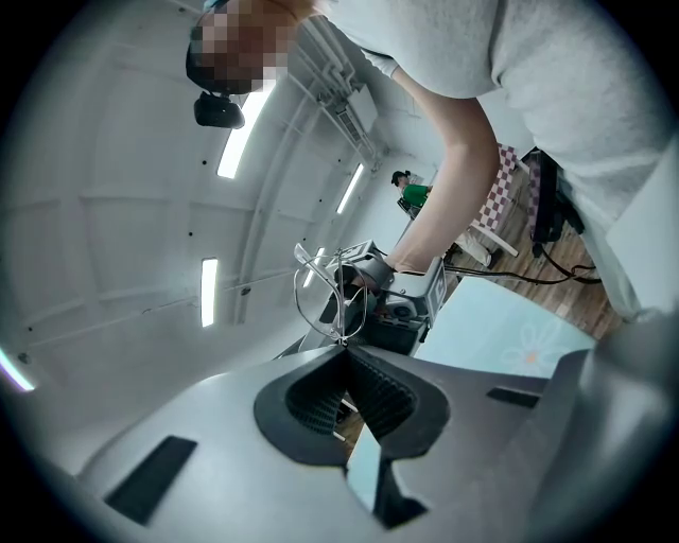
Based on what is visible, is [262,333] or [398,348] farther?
[262,333]

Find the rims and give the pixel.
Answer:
(329, 292)

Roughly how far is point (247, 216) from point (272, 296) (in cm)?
224.6

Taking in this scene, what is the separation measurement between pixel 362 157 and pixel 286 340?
5447 millimetres

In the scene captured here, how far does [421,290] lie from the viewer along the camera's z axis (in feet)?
0.473

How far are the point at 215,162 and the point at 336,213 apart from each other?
3.359m

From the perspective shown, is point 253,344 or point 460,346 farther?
point 253,344

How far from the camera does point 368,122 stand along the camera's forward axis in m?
3.061

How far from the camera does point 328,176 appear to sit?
365.9 centimetres

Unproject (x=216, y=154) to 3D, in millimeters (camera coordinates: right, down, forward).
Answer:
(-1733, -1578, 1601)

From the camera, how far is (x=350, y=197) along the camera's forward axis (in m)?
4.679

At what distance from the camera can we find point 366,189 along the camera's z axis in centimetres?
504.7

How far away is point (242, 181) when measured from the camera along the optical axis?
2163mm

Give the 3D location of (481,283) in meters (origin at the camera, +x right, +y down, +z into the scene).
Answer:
(0.549, 0.064, 0.512)

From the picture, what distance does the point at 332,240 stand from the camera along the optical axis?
16.815ft

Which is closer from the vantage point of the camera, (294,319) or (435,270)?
(435,270)

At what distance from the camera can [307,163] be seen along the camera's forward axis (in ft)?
9.726

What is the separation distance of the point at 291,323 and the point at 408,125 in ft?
20.461
